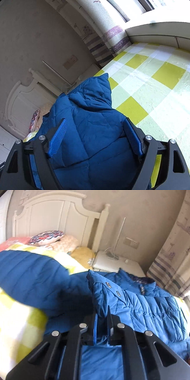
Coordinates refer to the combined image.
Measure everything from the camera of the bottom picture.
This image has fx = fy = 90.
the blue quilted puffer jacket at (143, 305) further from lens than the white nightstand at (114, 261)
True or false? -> False
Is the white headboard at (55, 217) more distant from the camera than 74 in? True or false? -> False
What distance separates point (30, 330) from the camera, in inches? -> About 5.9 in
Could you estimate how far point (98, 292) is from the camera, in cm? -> About 13.7 cm
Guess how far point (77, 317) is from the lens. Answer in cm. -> About 18.3 cm
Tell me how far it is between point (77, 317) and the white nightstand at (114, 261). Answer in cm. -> About 76.0 cm
